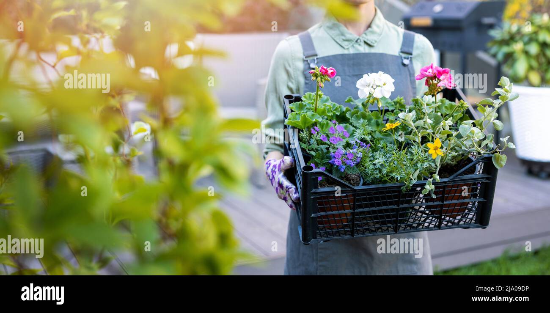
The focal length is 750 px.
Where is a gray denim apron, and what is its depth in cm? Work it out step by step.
Location: (357, 247)
Edge pixels: (353, 273), (362, 54)
Apparent size = √((362 - 353)² + (273 - 54)²) = 219 px
True size ≈ 63.4 cm
Distance from the camera = focal length · true size / apparent size = 750 · 63.4 / 219 = 217.1 cm
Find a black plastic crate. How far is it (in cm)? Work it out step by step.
Location: (388, 199)
Edge pixels: (300, 197), (491, 200)
Apparent size = √((491 - 300)² + (200 - 197)²) = 191 px
True size ≈ 46.0 cm
Distance from the camera = focal length · true size / apparent size = 750 · 46.0 / 191 = 180.6 cm
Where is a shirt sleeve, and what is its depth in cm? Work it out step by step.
Location: (276, 94)
Edge pixels: (264, 157), (287, 38)
Apparent size = √((287 - 264)² + (157 - 38)²) = 121 px
True size ≈ 34.5 cm
Distance from the camera = focal length · true size / apparent size = 750 · 34.5 / 121 = 213.8 cm
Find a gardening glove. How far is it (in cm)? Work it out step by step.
Location: (282, 179)
Edge pixels: (274, 159), (293, 209)
Apparent size = √((293 - 274)² + (209 - 159)²) = 53 px
True size ≈ 13.6 cm
Distance from the camera = focal length · true size / apparent size = 750 · 13.6 / 53 = 192.5 cm
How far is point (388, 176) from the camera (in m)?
1.78
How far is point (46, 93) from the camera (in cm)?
99.5
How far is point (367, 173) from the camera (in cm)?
180.4
